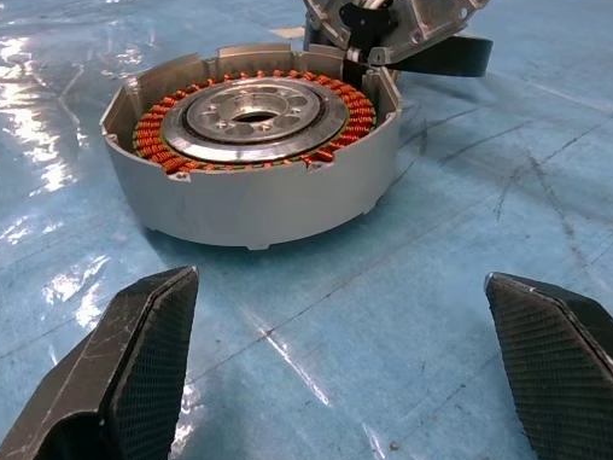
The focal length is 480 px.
How much distance separates the camera from the spot at pixel (97, 382)?

~2.4 in

the spot at pixel (457, 65) or the spot at pixel (383, 309) nearer to camera

the spot at pixel (383, 309)

Verify: the spot at pixel (401, 380) has smaller depth from the camera than the spot at pixel (126, 361). Answer yes or no.

no

Range to the spot at pixel (564, 304)?

~3.1 in

